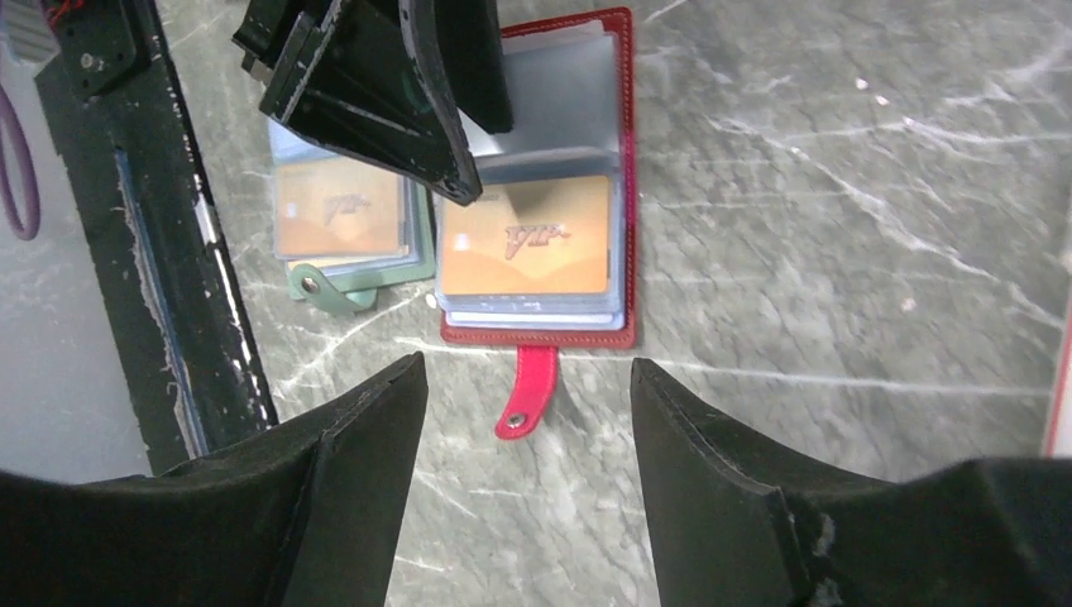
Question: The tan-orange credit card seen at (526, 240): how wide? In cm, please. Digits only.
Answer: 5.4

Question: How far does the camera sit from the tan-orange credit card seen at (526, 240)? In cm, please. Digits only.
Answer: 26.2

